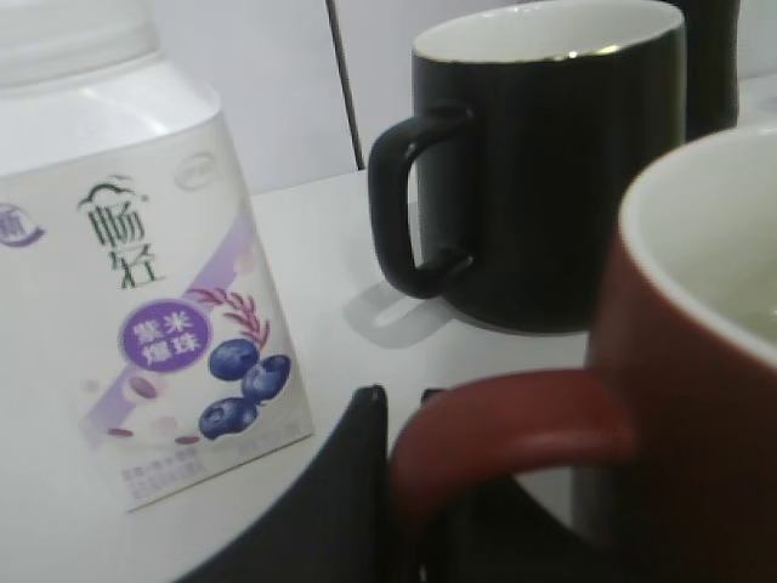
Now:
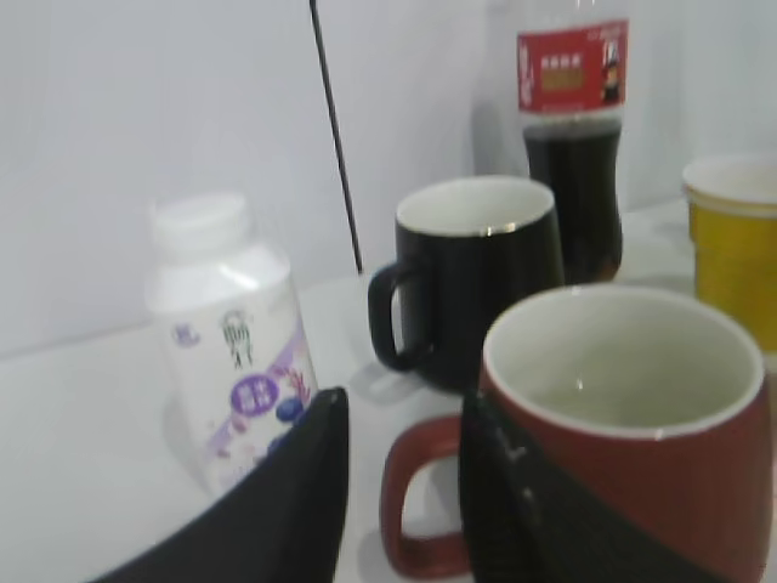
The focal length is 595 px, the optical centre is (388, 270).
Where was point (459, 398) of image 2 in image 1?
[512, 340]
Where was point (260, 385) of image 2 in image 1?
[175, 319]
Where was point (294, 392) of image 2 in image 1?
[240, 331]
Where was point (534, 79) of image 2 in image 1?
out of view
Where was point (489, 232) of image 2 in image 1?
[573, 56]
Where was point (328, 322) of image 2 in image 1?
[317, 232]
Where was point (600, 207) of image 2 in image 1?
[713, 56]
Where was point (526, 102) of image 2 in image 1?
out of view
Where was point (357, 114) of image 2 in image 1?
out of view
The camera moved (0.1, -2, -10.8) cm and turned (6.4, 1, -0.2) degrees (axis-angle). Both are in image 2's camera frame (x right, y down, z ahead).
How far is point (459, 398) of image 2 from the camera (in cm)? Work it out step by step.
Match in image 1: (512, 340)
Lens distortion: small
With the camera's turn undone = (512, 340) rotated by (-6.4, -1, 0.2) degrees = (503, 409)
Shift in x = 503 − 459 = 44 px
Pixels from centre = 503 − 388 = 115 px
Depth = (focal length × move right − pixels from centre × move ahead) ÷ shift = (595 × 0.1 − 115 × (-10.8)) ÷ 44 = (59.5 − (-1242)) ÷ 44 = 1301.5 ÷ 44 = 29.6 cm
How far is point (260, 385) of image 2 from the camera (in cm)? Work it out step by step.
Match in image 1: (175, 319)
Lens distortion: small
With the camera's turn undone = (175, 319) rotated by (-6.4, -1, 0.2) degrees = (159, 387)
Shift in x = 159 − 260 = -101 px
Pixels from centre = 159 − 388 = -229 px
Depth = (focal length × move right − pixels from centre × move ahead) ÷ shift = (595 × 0.1 − (-229) × (-10.8)) ÷ (-101) = (59.5 − 2473.2) ÷ (-101) = -2413.7 ÷ (-101) = 23.9 cm
